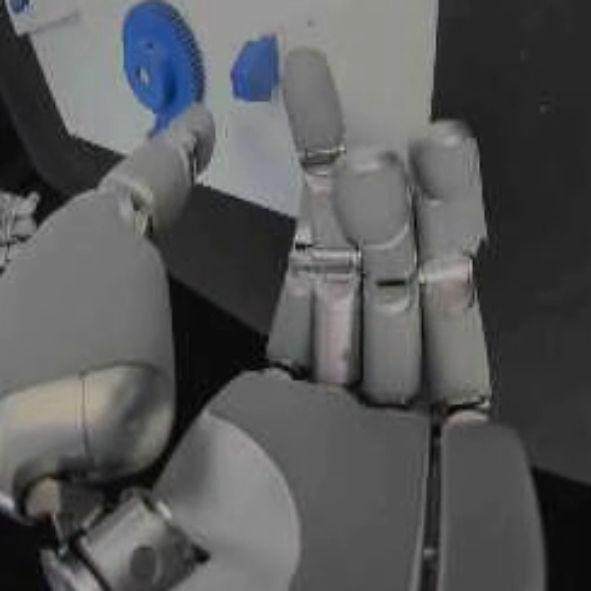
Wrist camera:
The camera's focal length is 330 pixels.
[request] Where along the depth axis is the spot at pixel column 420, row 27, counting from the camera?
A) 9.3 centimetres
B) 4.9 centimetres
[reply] A
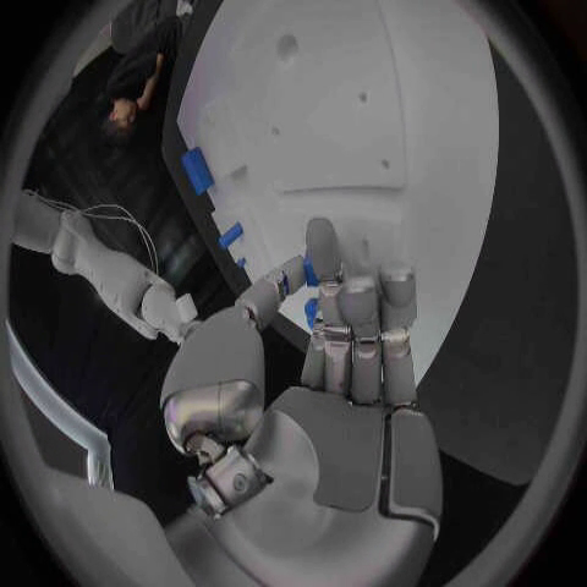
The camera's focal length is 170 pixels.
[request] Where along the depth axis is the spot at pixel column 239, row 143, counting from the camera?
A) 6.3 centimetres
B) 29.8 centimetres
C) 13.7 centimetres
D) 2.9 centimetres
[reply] C
